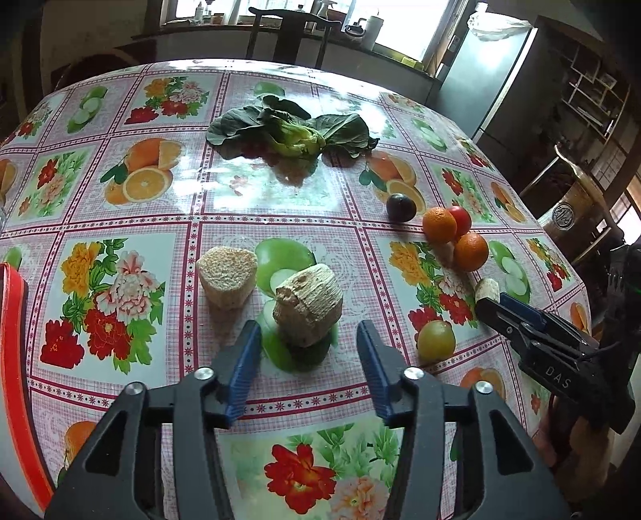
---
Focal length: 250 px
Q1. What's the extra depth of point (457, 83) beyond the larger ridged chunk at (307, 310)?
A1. 0.912 m

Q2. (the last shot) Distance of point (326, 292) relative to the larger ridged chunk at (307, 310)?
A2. 0.014 m

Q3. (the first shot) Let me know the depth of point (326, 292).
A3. 0.121 m

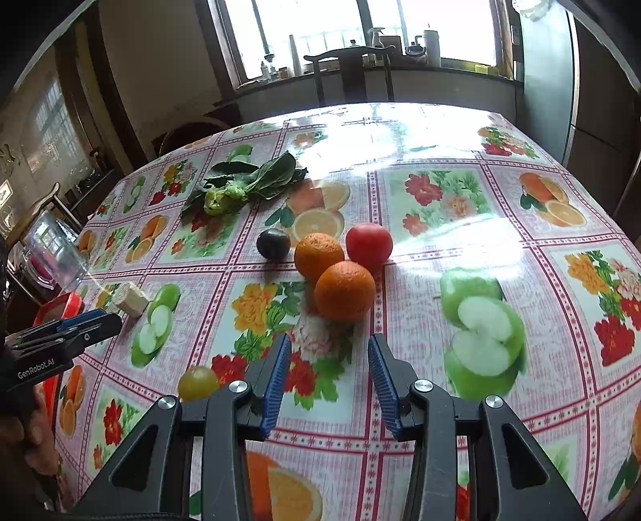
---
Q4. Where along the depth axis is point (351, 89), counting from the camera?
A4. 1.000 m

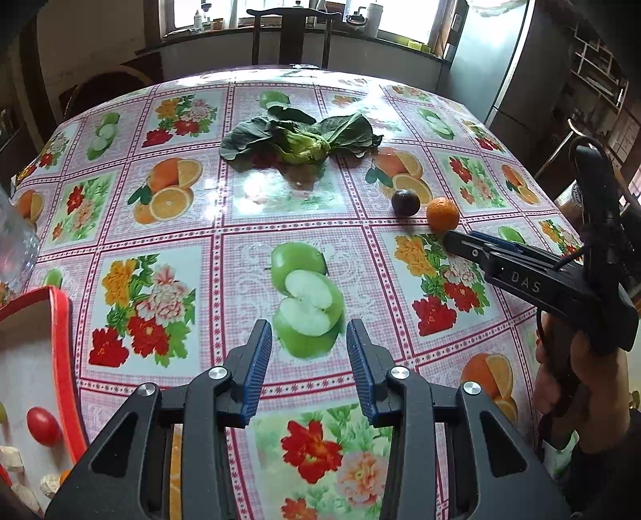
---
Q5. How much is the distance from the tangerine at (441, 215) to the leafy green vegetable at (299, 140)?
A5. 0.153 m

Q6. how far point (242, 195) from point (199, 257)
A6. 0.071 m

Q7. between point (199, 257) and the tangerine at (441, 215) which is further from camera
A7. the tangerine at (441, 215)

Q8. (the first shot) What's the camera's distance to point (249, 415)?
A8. 0.103 m

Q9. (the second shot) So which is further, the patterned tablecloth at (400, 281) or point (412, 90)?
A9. point (412, 90)

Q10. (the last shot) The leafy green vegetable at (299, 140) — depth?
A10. 0.215 m

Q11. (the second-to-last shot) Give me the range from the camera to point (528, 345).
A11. 0.098 m

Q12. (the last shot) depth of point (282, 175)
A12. 0.232 m

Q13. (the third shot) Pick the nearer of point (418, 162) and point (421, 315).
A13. point (421, 315)

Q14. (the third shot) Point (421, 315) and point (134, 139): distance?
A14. 0.371 m

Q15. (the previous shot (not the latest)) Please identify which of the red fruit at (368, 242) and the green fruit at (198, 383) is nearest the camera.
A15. the green fruit

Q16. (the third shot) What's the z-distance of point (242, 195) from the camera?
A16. 0.213 m

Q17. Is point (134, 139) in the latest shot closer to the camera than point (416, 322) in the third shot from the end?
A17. no

